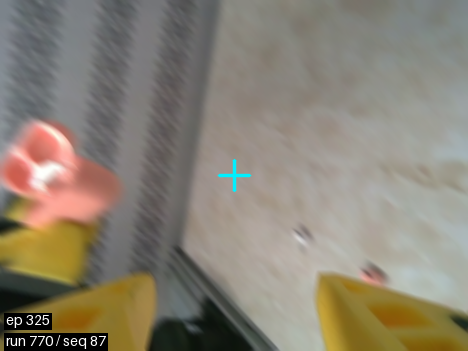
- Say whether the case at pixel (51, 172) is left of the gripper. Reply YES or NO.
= YES
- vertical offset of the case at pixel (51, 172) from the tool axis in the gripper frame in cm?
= up 1.0
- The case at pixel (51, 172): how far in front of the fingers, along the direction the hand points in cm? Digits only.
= 7.0
